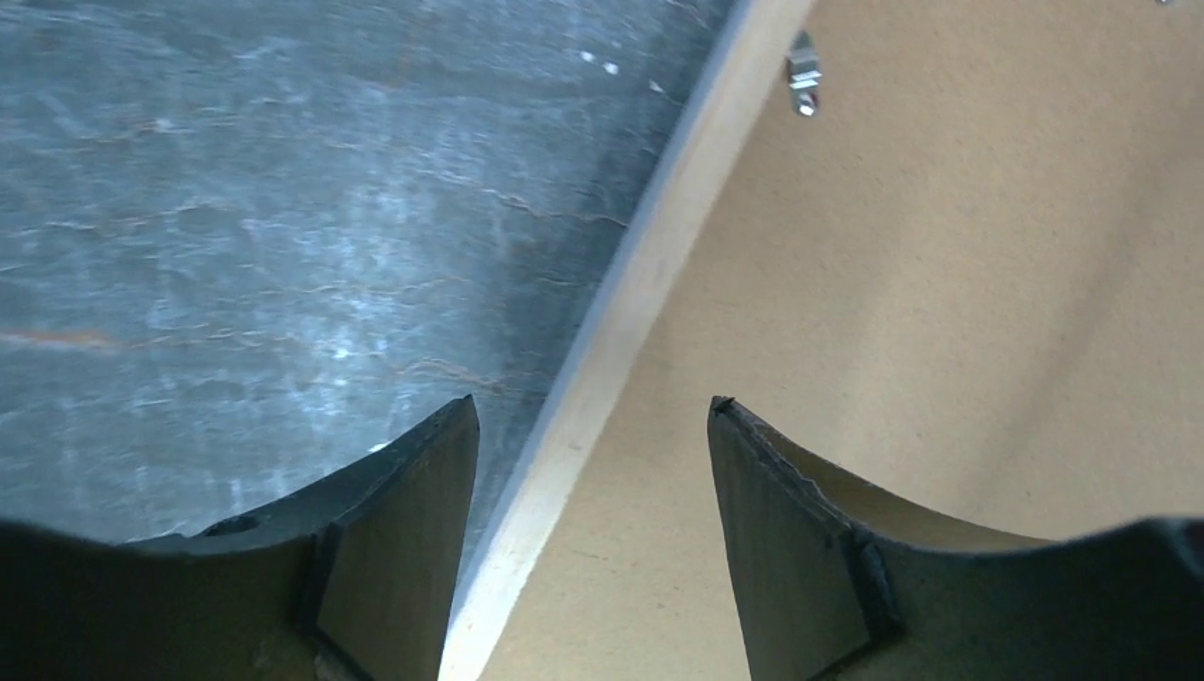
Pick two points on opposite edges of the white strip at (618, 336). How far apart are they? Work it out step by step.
Actual size ≈ 1.8 cm
Edges: (585, 321), (640, 347)
Size in pixels = √((640 − 585)² + (347 − 321)²) = 61 px
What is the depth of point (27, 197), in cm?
16.3
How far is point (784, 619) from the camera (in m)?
0.091
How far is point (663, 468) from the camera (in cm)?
19.3
